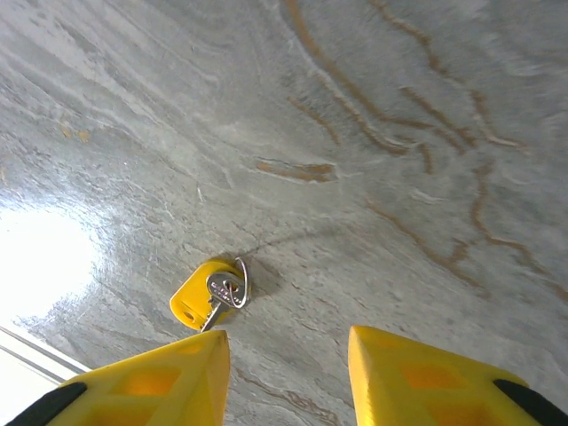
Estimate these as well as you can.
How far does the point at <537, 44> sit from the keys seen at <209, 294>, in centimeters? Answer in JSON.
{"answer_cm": 12.5}
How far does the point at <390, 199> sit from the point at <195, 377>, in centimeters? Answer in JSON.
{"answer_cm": 6.6}
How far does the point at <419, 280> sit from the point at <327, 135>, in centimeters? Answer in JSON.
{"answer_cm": 5.4}
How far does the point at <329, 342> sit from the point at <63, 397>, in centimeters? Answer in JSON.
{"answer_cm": 9.5}
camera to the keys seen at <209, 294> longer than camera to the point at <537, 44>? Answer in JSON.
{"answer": true}
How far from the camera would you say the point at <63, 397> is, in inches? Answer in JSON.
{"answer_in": 2.4}
